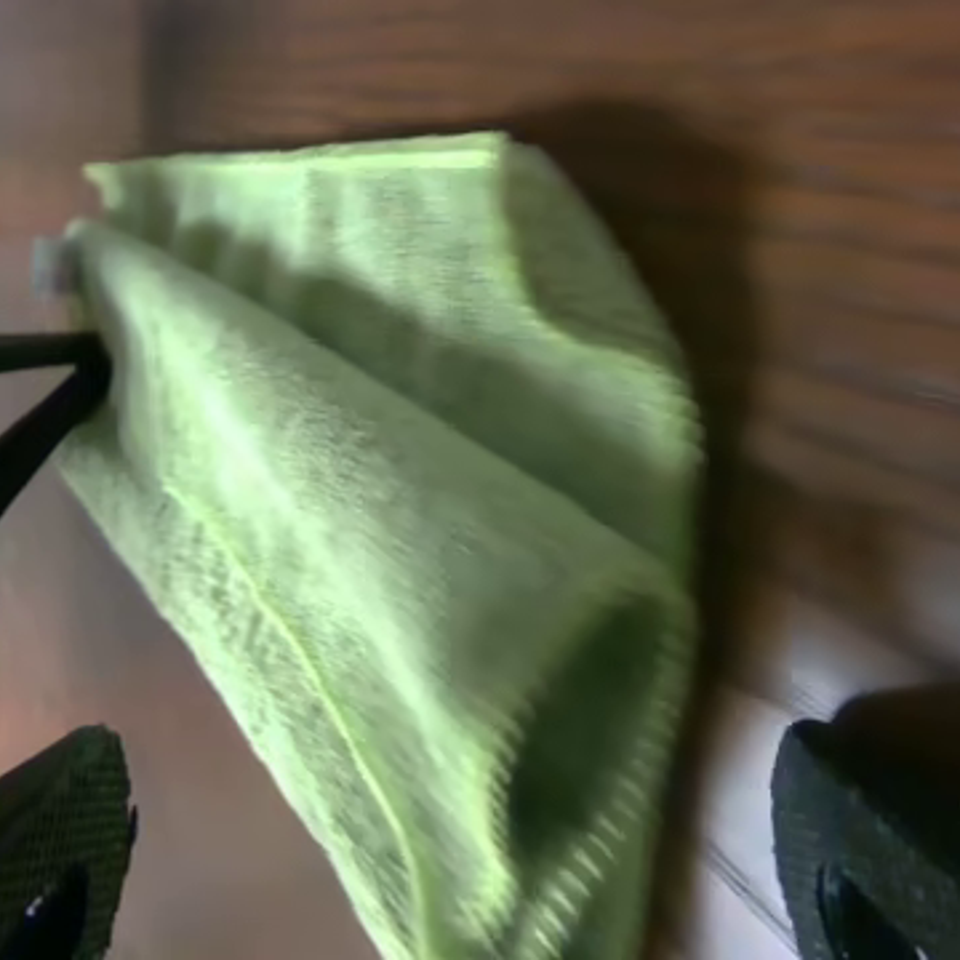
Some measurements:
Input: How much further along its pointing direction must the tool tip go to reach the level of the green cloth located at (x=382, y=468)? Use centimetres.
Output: Estimated 4.0 centimetres.
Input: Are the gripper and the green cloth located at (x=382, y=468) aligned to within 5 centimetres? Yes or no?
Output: yes
